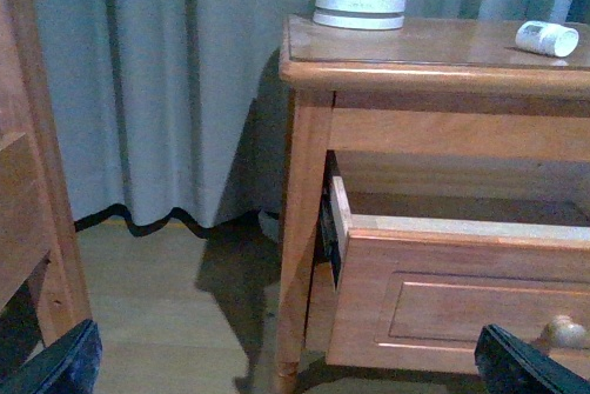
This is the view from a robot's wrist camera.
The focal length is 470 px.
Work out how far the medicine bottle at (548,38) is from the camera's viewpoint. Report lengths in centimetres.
The medicine bottle at (548,38) has a depth from the camera of 45.7 centimetres.

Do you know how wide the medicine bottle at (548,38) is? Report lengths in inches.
The width of the medicine bottle at (548,38) is 1.3 inches.

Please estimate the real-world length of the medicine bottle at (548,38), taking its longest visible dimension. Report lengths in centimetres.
Measured end to end, the medicine bottle at (548,38) is approximately 6.1 centimetres.

